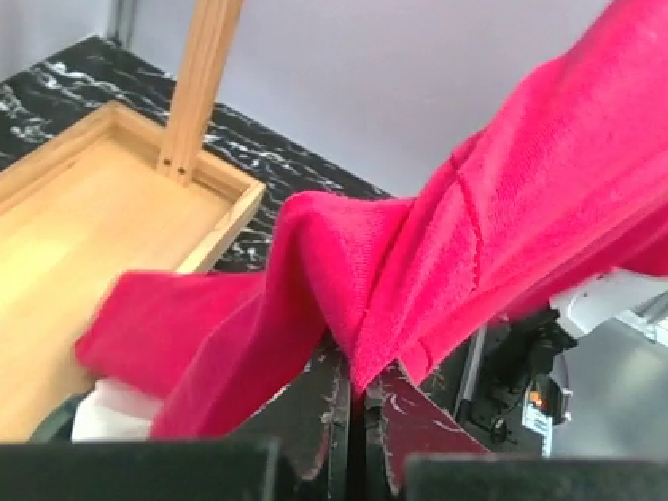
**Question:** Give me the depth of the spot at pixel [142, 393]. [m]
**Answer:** About 0.485 metres.

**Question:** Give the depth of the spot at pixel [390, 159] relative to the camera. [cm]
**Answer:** That's 103.6 centimetres.

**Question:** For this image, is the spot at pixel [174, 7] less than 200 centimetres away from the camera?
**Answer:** yes

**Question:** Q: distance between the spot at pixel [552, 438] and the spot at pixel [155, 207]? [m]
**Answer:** About 0.593 metres apart.

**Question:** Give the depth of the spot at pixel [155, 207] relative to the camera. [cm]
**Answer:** Estimated at 80.4 centimetres.

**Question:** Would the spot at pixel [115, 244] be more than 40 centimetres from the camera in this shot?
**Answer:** yes

